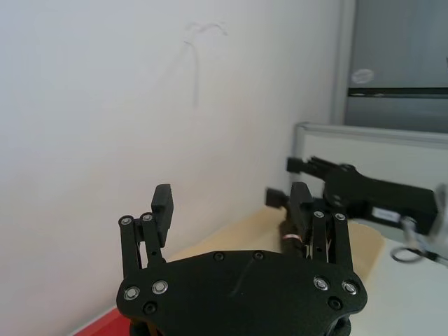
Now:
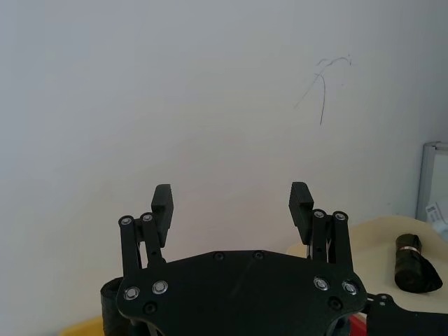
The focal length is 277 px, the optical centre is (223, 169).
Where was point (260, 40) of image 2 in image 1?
out of view
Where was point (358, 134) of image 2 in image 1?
[237, 116]
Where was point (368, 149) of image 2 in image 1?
[247, 132]
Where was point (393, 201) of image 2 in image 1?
[272, 183]
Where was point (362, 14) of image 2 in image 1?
out of view
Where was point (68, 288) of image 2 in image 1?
out of view
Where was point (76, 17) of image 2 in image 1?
out of view
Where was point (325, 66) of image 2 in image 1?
[196, 32]
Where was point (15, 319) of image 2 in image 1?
out of view
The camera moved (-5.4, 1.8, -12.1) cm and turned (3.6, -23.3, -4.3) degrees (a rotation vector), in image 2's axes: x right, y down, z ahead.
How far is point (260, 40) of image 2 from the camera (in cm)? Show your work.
Match in image 1: out of view, so can't triangulate
Depth ≈ 50.1 cm
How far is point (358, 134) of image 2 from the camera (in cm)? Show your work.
Match in image 1: (237, 116)
Lens distortion: small
With the camera's turn undone = (237, 116) rotated by (-3.6, 23.3, 4.3) degrees = (362, 135)
Disparity in x = 362 − 358 = 4 px, too small to triangulate
Depth ≈ 67.9 cm
